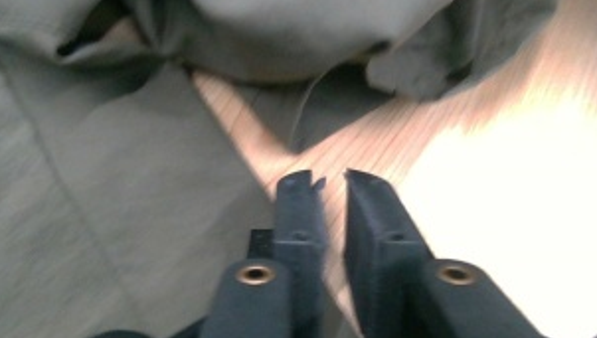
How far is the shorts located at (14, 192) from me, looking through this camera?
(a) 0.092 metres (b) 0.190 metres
a
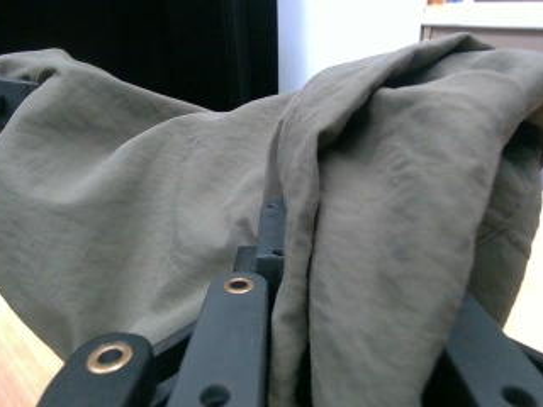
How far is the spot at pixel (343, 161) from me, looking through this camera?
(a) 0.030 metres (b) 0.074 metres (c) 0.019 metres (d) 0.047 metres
b
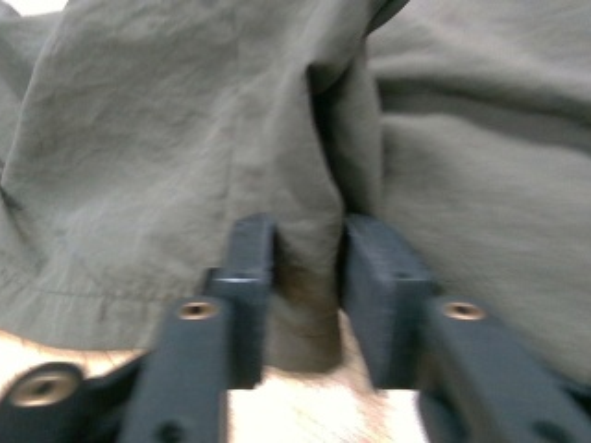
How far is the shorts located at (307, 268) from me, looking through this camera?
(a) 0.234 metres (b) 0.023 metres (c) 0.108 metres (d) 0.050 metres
c
